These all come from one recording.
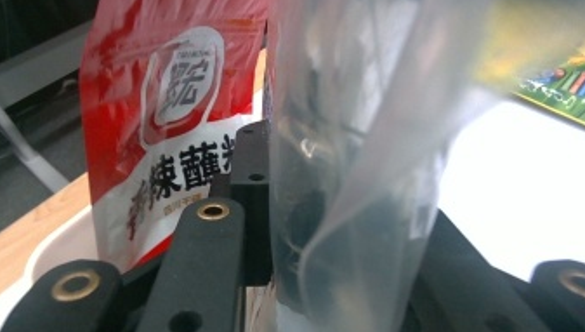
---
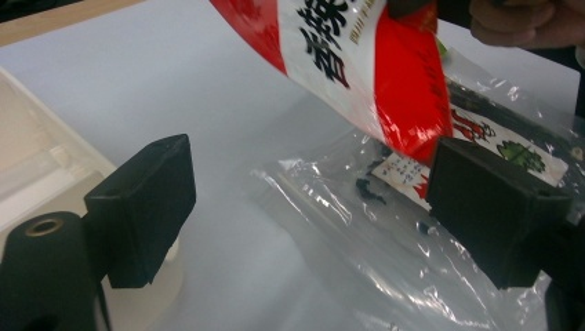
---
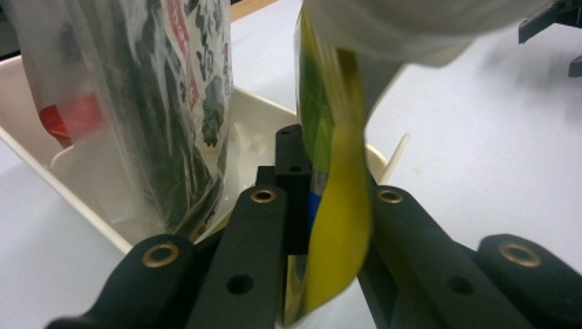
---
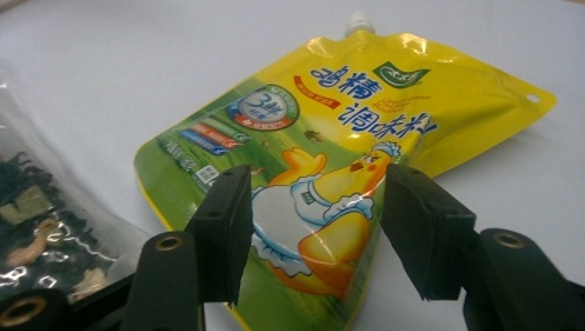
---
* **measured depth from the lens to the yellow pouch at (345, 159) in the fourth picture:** 14.7 centimeters.
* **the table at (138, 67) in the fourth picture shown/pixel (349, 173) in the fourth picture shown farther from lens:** The table at (138, 67) in the fourth picture shown.
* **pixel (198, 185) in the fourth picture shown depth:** 13.5 centimeters.
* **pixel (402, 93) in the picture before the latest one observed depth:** 33.8 centimeters.
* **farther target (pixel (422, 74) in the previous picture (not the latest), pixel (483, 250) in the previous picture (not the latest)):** Pixel (422, 74) in the previous picture (not the latest).
